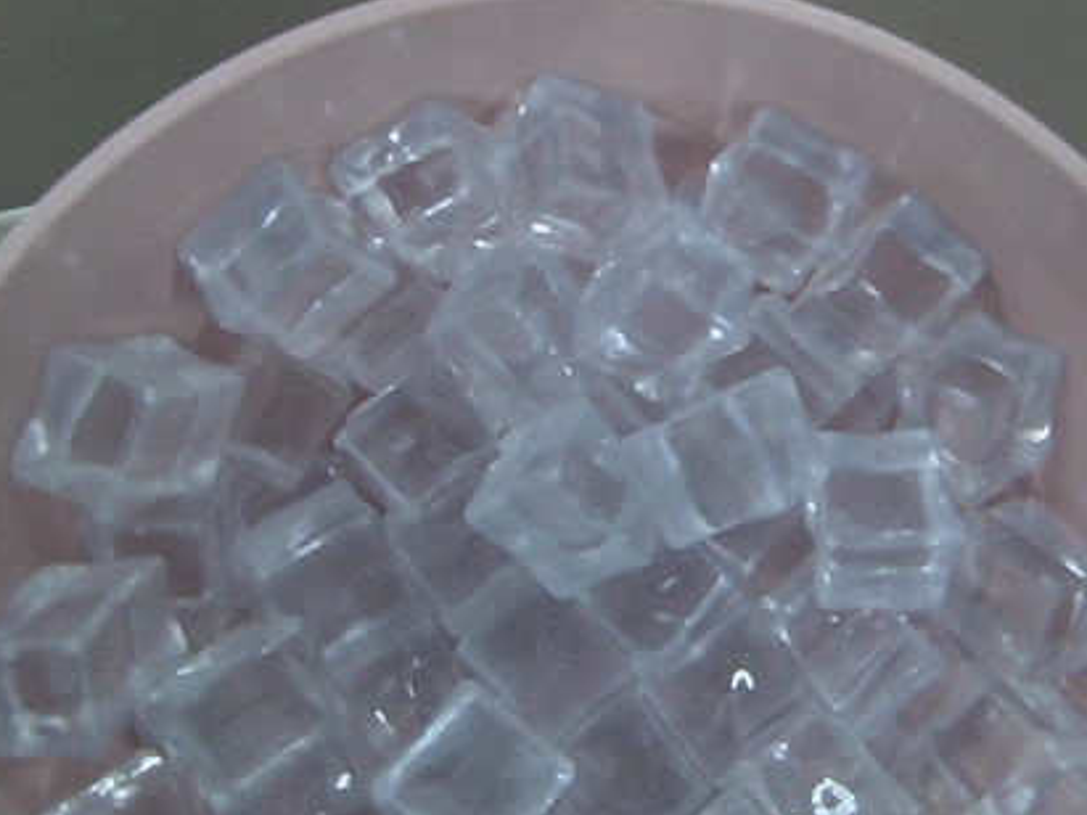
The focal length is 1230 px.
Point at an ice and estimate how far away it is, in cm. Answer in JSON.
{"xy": [612, 464], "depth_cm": 20.1}
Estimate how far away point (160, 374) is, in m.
0.188
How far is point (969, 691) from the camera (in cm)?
20.8
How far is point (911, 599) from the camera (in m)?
0.202
